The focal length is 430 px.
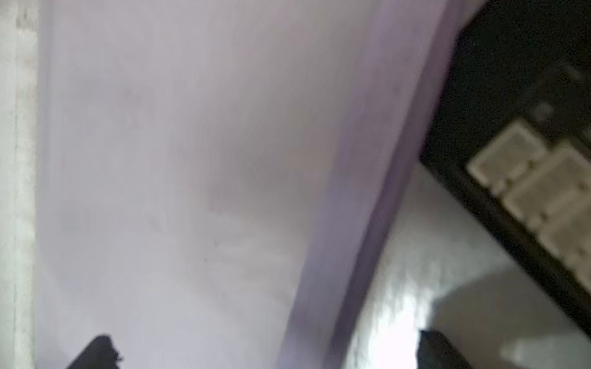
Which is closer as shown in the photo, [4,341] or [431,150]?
[431,150]

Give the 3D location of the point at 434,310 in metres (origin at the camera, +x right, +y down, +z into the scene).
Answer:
(0.030, 0.025, 0.104)

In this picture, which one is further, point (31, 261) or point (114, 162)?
point (31, 261)

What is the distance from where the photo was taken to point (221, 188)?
0.404ft

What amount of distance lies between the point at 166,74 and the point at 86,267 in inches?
3.19

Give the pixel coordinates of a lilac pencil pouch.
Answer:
[198, 72]

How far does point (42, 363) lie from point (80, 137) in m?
0.10

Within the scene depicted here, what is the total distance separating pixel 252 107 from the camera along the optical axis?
112 millimetres

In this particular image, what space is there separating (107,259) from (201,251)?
0.148ft

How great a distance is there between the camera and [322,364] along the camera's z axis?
0.387ft

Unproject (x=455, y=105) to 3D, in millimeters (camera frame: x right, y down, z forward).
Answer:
(26, -13, 74)

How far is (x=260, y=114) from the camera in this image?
11.1cm

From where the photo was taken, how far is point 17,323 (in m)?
0.18

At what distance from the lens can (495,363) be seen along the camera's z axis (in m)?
0.10

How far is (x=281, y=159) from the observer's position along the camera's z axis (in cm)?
11.2

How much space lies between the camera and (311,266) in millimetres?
112

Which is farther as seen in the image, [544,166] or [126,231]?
[126,231]

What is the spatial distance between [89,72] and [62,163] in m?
0.04
